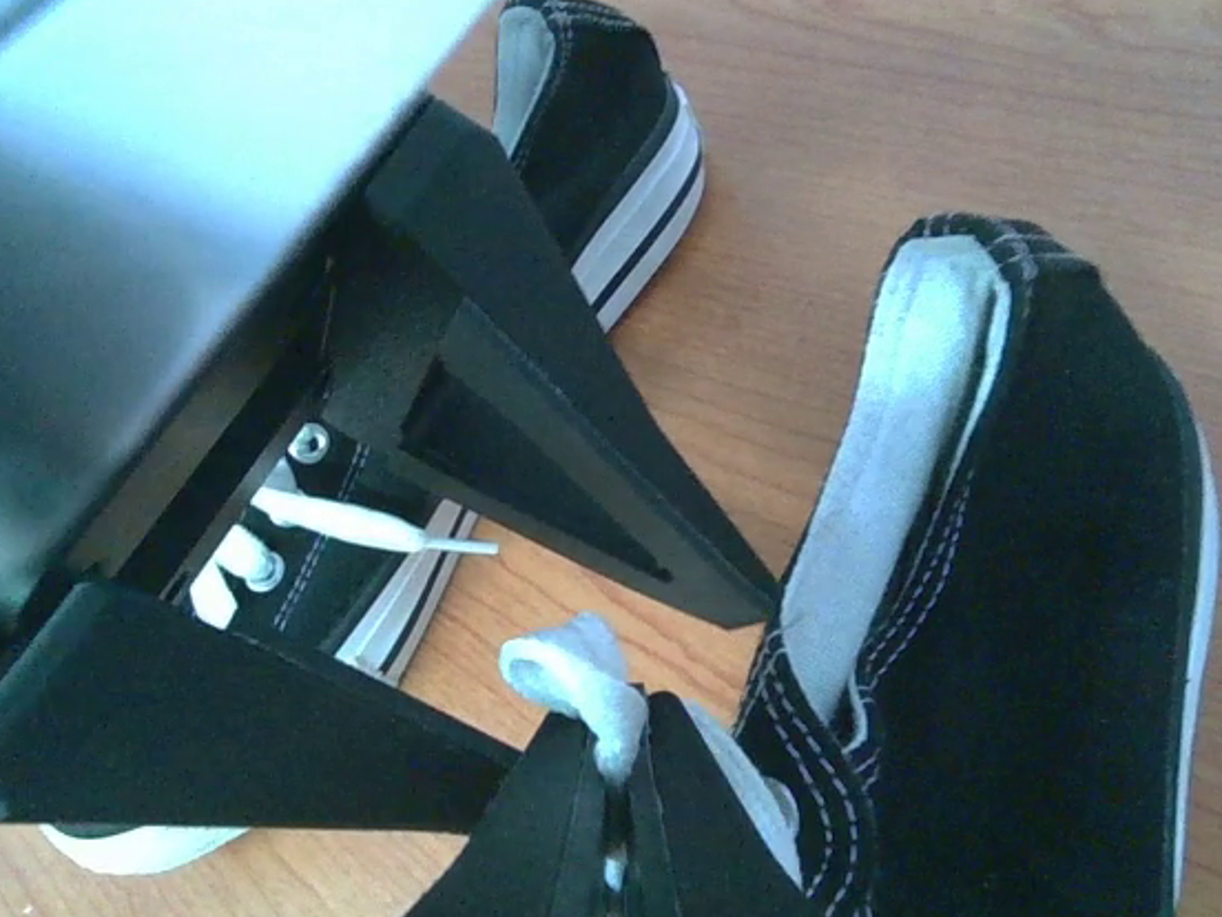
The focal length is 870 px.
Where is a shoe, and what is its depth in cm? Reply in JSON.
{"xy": [970, 703], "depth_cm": 13.6}
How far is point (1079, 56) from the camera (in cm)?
21.1
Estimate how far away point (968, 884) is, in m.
0.127
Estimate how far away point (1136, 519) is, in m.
0.135
